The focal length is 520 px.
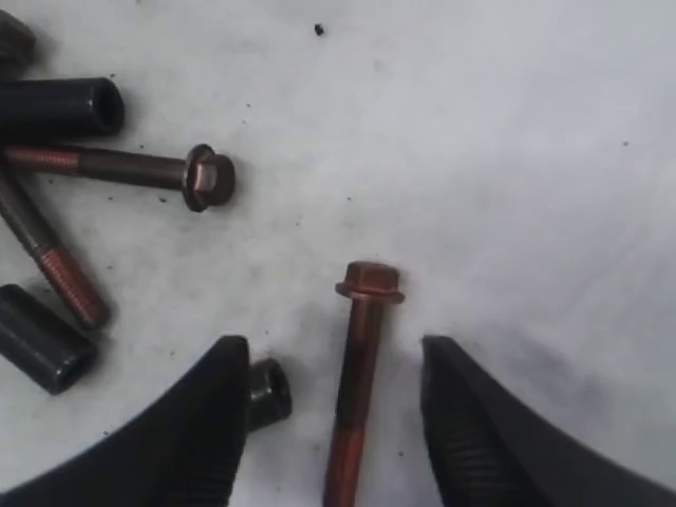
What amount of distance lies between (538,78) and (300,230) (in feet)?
0.29

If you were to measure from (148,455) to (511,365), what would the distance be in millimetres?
119

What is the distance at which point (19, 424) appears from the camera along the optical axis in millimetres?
176

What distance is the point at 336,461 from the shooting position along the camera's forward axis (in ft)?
0.49

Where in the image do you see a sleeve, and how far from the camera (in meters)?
(266, 392), 0.151 meters

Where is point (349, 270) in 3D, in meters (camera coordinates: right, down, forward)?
(0.003, 0.012, 0.157)

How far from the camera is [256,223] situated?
16.9 centimetres

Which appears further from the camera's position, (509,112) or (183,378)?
(509,112)

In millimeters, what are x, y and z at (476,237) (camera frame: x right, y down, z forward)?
(43, 2, 161)

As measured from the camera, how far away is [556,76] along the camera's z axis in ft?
0.53

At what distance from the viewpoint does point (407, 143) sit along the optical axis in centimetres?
16.5

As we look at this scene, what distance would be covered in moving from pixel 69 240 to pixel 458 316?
5.14 inches

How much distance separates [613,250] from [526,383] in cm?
4.8

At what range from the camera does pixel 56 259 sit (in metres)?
0.17

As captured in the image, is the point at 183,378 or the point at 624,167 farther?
the point at 624,167

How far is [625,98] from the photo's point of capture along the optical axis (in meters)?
0.16

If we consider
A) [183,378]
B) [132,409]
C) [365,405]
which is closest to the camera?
[183,378]

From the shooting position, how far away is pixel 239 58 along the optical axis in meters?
0.17
